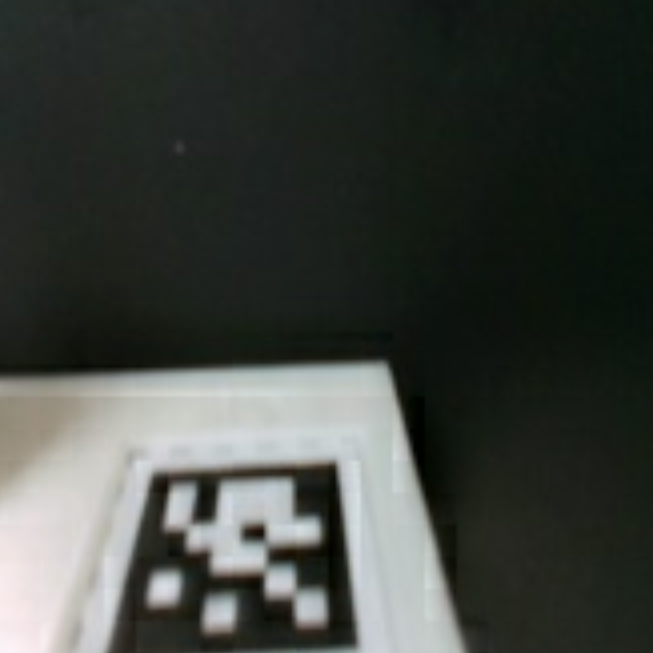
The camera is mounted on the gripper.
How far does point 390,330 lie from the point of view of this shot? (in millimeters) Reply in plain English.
Point 390,330 lies at roughly 88 millimeters from the camera.
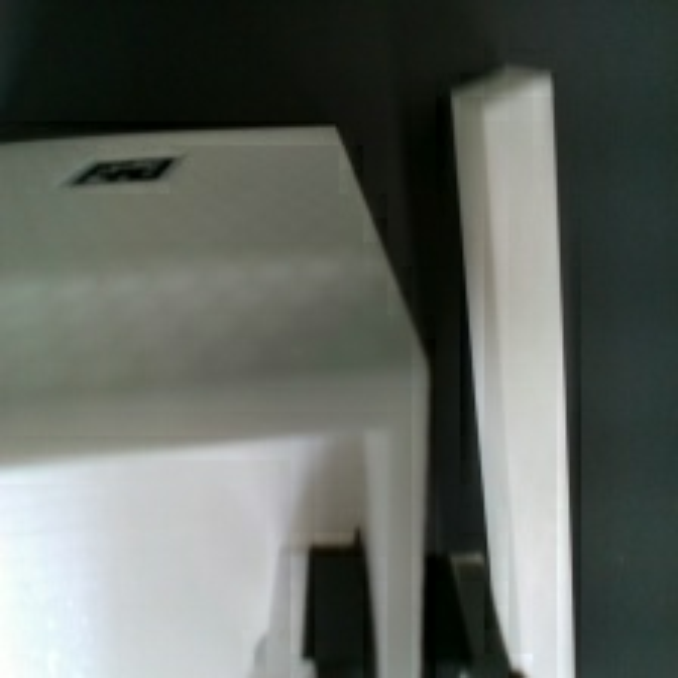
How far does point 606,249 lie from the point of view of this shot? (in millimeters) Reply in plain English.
Point 606,249 lies at roughly 183 millimeters from the camera.
